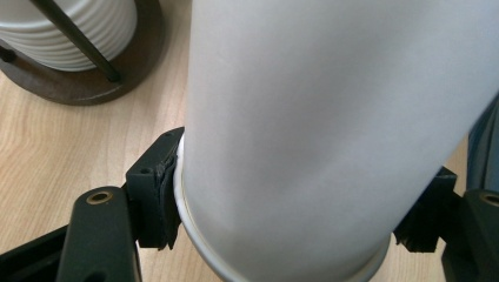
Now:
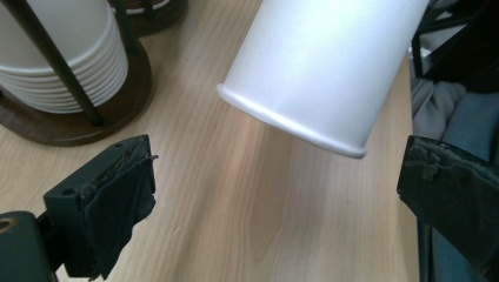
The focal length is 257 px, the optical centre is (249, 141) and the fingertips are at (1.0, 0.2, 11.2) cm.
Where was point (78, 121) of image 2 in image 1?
[94, 78]
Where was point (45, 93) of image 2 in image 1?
[52, 50]
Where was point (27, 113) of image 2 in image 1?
[44, 73]
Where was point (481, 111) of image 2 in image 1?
out of view
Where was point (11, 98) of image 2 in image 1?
[24, 58]
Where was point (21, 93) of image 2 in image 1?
[30, 51]
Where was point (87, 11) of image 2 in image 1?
out of view
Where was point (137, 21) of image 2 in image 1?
out of view
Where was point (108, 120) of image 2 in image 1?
[125, 74]
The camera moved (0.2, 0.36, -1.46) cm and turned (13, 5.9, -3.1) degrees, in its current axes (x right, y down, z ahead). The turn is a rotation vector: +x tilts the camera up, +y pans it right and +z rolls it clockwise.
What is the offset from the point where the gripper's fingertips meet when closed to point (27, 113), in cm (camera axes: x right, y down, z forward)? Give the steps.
Same point in image 1: (44, 73)
Lens distortion: small
Without the rotation = (44, 73) rotated by (-13, -5.9, 3.1) degrees = (9, 117)
Parallax in x = 9 - 27 = -18 px
Pixels from centre = 9 - 249 = -240 px
Depth = (focal length × move right - pixels from centre × move ahead) / parallax = (257 × 0.2 - (-240) × (-1.46)) / (-18) = (51.4 - 350.4) / (-18) = -299 / (-18) = 16.6 cm
Right of the camera ≈ -14.5 cm
Down from the camera ≈ -1.8 cm
From the fingertips = (right, down, depth) - fingertips = (-14.5, -1.8, 16.6) - (1.0, 0.2, 11.2) = (-15.5, -2.0, 5.4) cm
Between the fingers? no
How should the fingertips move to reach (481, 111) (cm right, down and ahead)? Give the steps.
Same point in image 1: out of view, so can't triangulate
Depth by eye ≈ 24.2 cm
Right of the camera ≈ 22.2 cm
Down from the camera ≈ -2.9 cm
From the fingertips = (right, down, depth) - fingertips = (22.2, -2.9, 24.2) - (1.0, 0.2, 11.2) = (21.2, -3.1, 13.0) cm
Between the fingers? no
